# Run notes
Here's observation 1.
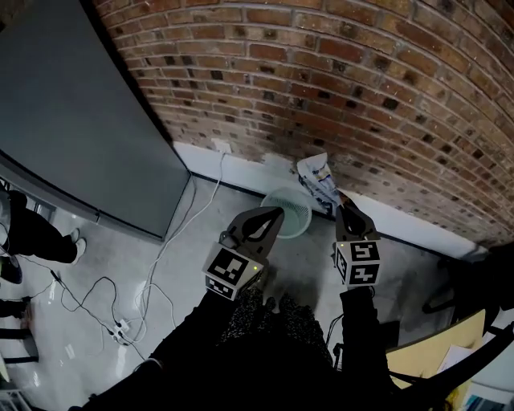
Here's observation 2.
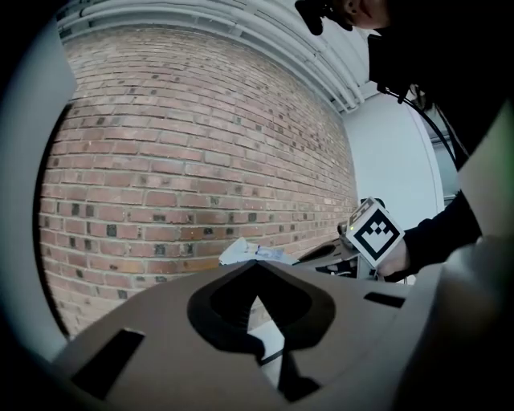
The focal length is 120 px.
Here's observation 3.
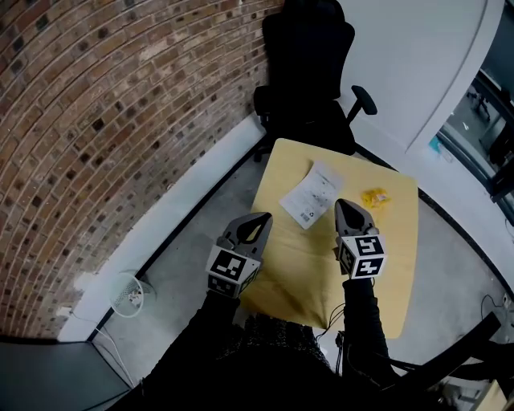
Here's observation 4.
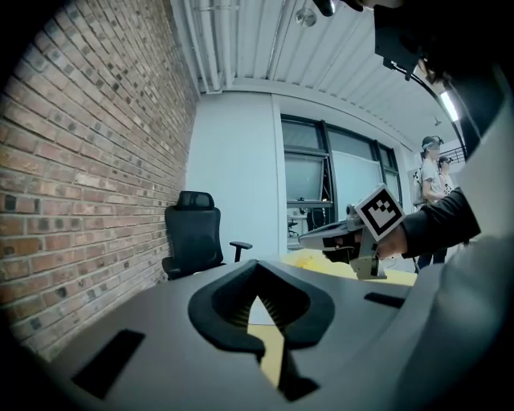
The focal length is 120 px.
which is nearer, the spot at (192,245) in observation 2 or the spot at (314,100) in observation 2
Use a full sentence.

Between the spot at (192,245) in observation 2 and the spot at (314,100) in observation 2, the one more in the foreground is the spot at (192,245) in observation 2.

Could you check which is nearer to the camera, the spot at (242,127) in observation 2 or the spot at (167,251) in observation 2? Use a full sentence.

Between the spot at (242,127) in observation 2 and the spot at (167,251) in observation 2, the one more in the foreground is the spot at (167,251) in observation 2.

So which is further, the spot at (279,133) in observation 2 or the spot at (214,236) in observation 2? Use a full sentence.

Comparing the spot at (279,133) in observation 2 with the spot at (214,236) in observation 2, the object at greater depth is the spot at (279,133) in observation 2.

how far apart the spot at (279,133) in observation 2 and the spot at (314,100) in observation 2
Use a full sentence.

Taking depth into account, the spot at (279,133) in observation 2 and the spot at (314,100) in observation 2 are 965 mm apart.

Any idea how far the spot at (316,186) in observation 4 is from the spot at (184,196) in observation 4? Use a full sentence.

distance from the spot at (316,186) in observation 4 to the spot at (184,196) in observation 4 is roughly 1920 mm

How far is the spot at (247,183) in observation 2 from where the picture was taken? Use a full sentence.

Relative to the camera, the spot at (247,183) in observation 2 sits at a depth of 530 mm.

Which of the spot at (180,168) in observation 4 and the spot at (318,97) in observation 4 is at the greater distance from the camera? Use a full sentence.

Between the spot at (180,168) in observation 4 and the spot at (318,97) in observation 4, the one lying at greater depth is the spot at (318,97) in observation 4.

